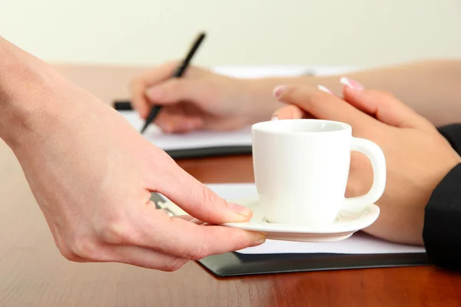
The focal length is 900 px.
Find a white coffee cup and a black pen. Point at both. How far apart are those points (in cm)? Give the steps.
White coffee cup: at (310, 170), depth ≈ 54.9 cm
Black pen: at (176, 75), depth ≈ 110.1 cm
Difference across the image ≈ 15.7 cm
Depth difference = 110.1 - 54.9 = 55.2 cm
Total distance = √(difference across the image² + depth difference²) = √(15.7² + 55.2²) = 57.4 cm
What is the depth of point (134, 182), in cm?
49.5
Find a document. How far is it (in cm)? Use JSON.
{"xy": [306, 248], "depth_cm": 61.4}
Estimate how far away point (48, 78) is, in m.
0.510
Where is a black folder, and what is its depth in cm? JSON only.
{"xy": [298, 259], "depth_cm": 59.2}
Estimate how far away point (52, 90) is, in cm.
50.6
